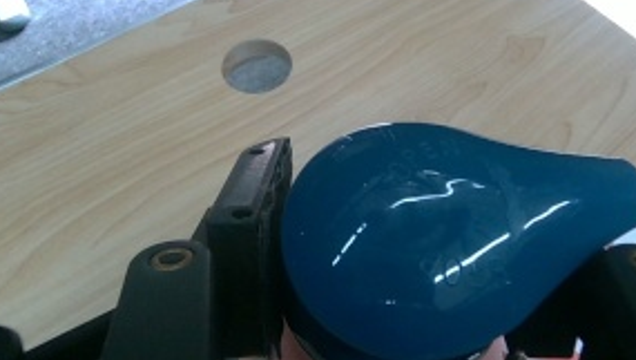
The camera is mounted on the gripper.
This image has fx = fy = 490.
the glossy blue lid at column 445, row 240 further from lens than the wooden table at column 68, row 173 No
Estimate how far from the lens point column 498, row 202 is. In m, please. About 0.073 m.
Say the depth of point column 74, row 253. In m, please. Somewhere near 0.283 m.
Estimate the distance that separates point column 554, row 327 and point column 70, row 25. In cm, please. That's roughly 135.2 cm.
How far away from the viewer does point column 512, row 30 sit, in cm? 35.7 cm or so.
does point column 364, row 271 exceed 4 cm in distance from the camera Yes
